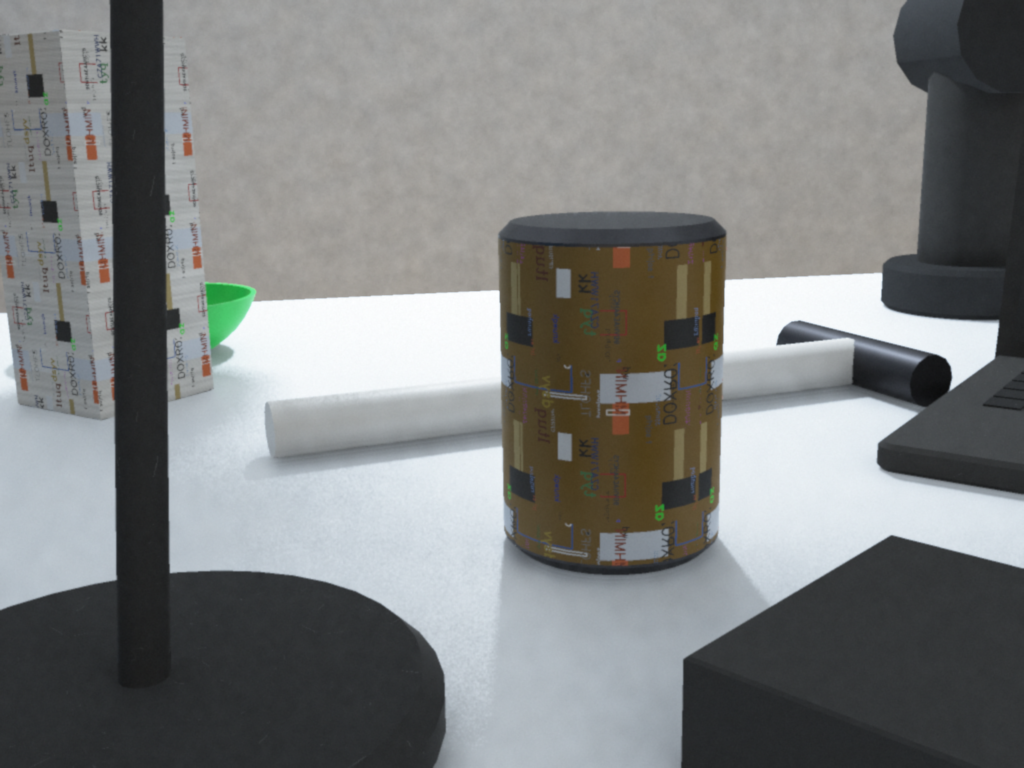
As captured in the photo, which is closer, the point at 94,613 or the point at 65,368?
the point at 94,613

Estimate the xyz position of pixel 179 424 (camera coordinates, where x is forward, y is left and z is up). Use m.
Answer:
(0.541, 0.163, -0.020)

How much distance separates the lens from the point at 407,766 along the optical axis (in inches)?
8.90

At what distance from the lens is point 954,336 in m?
0.722

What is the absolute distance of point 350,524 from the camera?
15.79 inches

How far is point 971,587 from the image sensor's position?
268 mm

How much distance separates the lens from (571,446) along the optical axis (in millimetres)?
341

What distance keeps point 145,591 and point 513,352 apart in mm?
143

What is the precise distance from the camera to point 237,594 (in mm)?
299

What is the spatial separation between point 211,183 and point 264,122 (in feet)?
0.867

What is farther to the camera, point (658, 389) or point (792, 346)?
point (792, 346)

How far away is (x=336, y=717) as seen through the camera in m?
0.236

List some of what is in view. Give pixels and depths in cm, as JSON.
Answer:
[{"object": "hammer", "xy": [482, 396], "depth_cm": 50.3}, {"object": "box", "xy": [77, 223], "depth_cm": 52.8}]

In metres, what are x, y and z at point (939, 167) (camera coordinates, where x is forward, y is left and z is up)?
(0.790, -0.307, 0.155)

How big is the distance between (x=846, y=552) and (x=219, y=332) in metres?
0.441

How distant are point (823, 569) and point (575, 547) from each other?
8.0cm

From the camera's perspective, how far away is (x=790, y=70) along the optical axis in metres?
3.647

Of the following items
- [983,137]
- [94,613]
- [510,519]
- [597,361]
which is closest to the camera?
[94,613]
